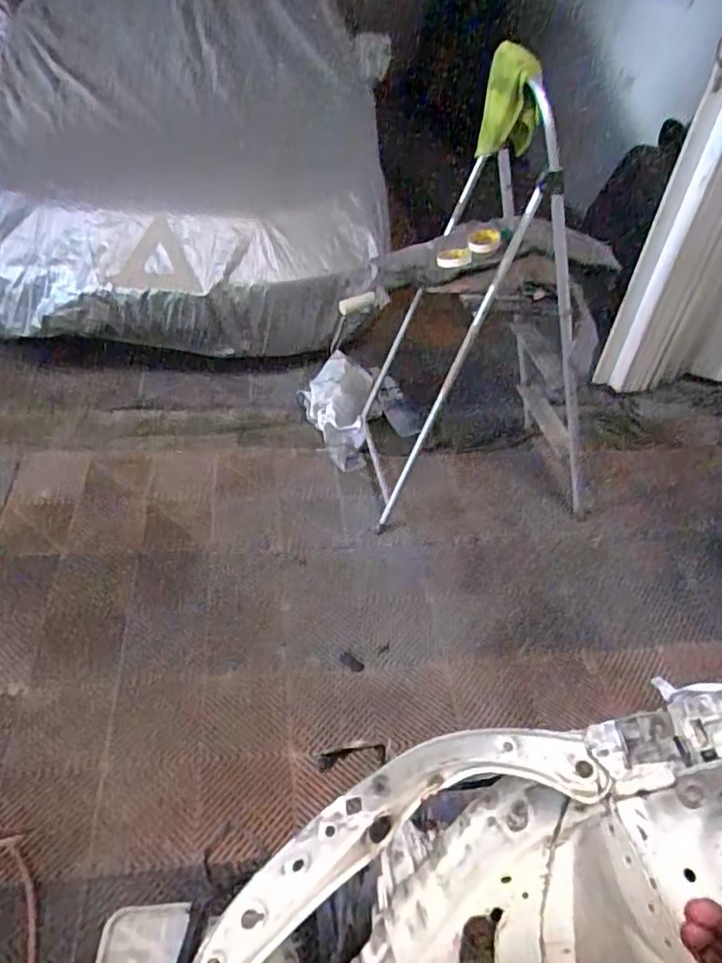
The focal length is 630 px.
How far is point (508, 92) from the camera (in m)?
1.406
